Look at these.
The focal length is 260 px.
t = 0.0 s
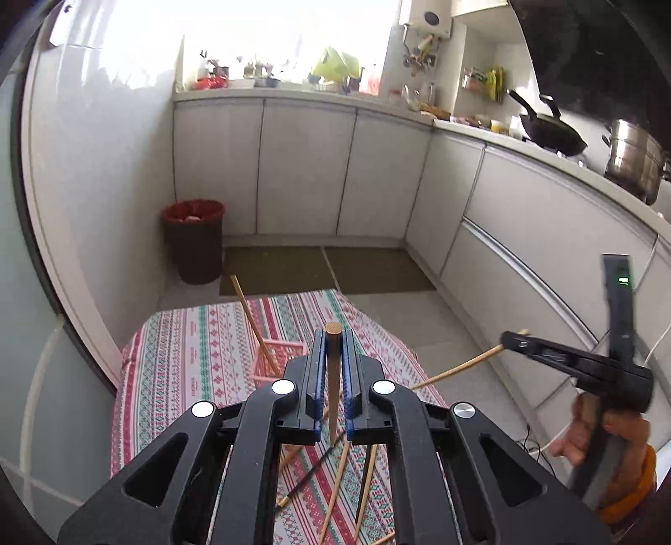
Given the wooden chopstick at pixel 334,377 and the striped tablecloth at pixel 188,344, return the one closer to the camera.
The wooden chopstick

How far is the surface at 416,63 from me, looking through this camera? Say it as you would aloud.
One hundred twenty-four centimetres

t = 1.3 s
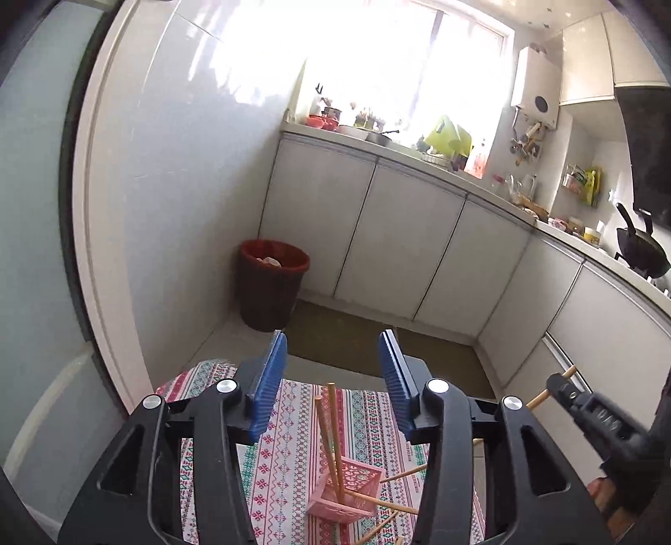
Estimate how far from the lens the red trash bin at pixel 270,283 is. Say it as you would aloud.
Eighty-eight centimetres

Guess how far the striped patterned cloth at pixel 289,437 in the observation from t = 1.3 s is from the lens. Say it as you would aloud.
Thirty-seven centimetres

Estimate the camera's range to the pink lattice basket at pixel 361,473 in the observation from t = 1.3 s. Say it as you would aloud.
Twenty-seven centimetres

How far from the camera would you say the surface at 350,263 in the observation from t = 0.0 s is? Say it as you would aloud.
One hundred thirty centimetres

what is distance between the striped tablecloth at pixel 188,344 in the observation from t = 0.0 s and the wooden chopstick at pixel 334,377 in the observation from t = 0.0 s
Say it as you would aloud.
Forty-five centimetres

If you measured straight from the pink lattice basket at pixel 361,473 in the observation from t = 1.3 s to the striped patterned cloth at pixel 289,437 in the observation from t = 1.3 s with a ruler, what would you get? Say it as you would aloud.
Fifteen centimetres

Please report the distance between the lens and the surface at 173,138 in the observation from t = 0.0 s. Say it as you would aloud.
Eighty-four centimetres

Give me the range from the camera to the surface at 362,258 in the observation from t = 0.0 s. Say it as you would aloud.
One hundred thirty-five centimetres

